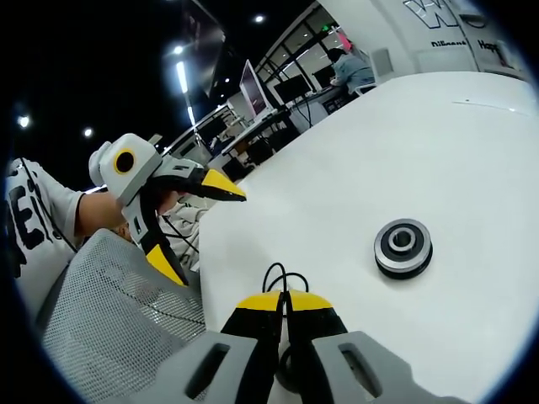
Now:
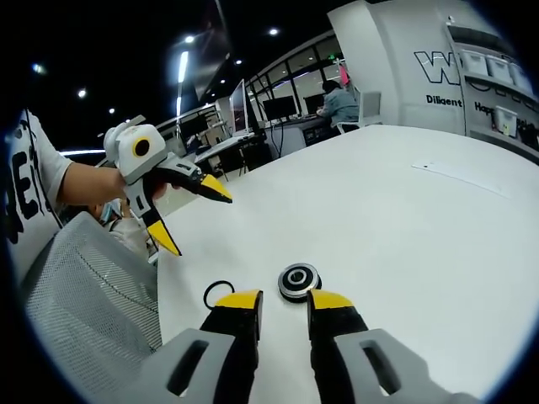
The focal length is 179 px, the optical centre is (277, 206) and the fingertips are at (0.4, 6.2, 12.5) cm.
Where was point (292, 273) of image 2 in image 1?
[393, 235]
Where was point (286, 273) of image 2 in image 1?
[383, 237]
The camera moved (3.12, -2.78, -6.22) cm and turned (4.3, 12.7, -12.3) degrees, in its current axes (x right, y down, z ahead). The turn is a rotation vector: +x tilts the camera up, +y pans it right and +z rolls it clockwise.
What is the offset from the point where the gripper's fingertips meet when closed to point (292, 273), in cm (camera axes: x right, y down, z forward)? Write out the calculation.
Same point in image 1: (393, 235)
Lens distortion: too large to triangulate
Depth by eye: about 17.3 cm
Right of the camera: about 1.5 cm
Down from the camera: about 6.7 cm
From the fingertips = (right, down, depth) - fingertips = (1.5, 6.7, 17.3) - (0.4, 6.2, 12.5) = (1.1, 0.5, 4.8) cm
Would the fingertips close on that exact spot? no
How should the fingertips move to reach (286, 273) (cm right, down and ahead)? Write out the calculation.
Same point in image 1: (383, 237)
Lens distortion: too large to triangulate
Depth by eye: about 17.6 cm
Right of the camera: about 0.9 cm
Down from the camera: about 6.8 cm
From the fingertips = (right, down, depth) - fingertips = (0.9, 6.8, 17.6) - (0.4, 6.2, 12.5) = (0.5, 0.6, 5.1) cm
Would the fingertips close on that exact spot? no
